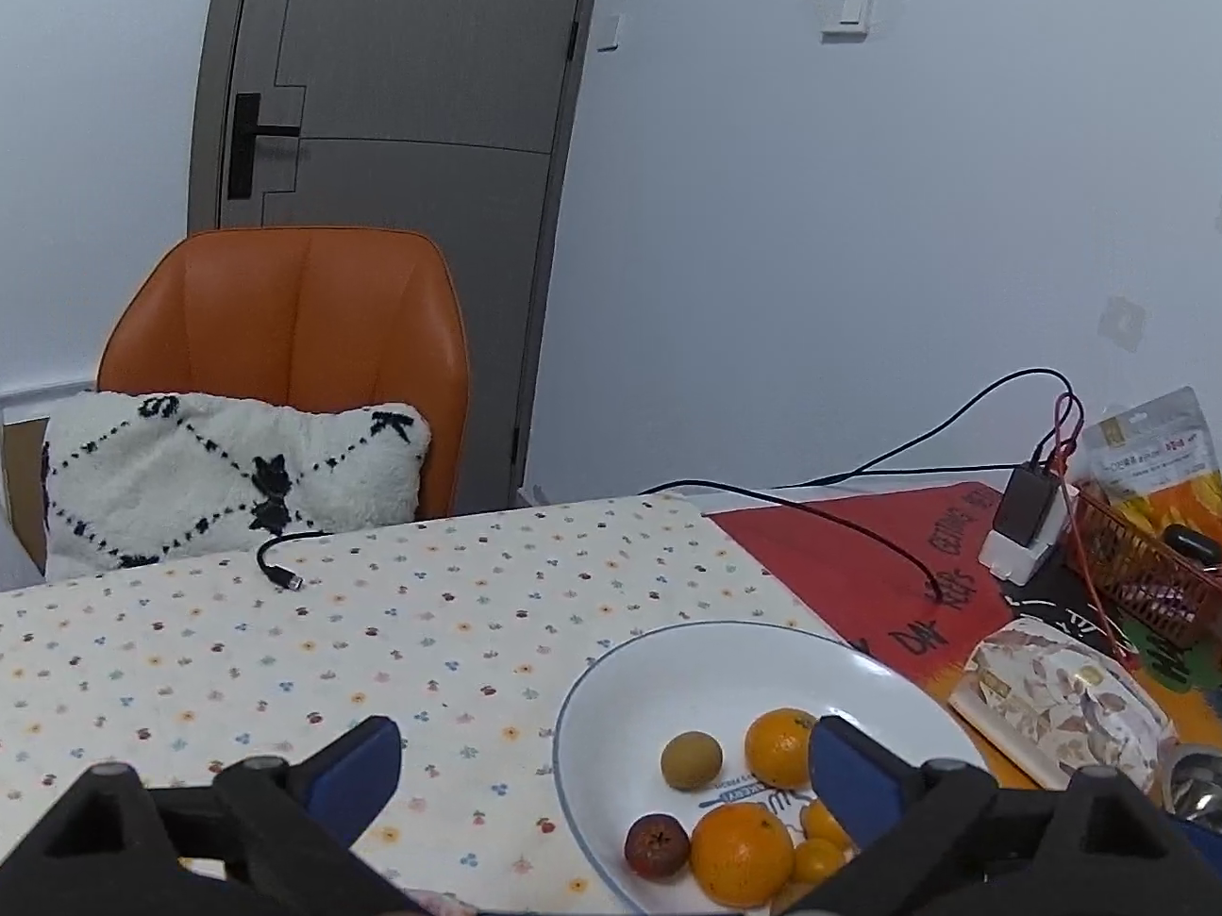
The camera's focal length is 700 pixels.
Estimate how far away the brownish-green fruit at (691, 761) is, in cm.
31.5
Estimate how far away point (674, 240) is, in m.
1.276
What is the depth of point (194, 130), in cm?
107.3
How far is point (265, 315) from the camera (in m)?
0.761
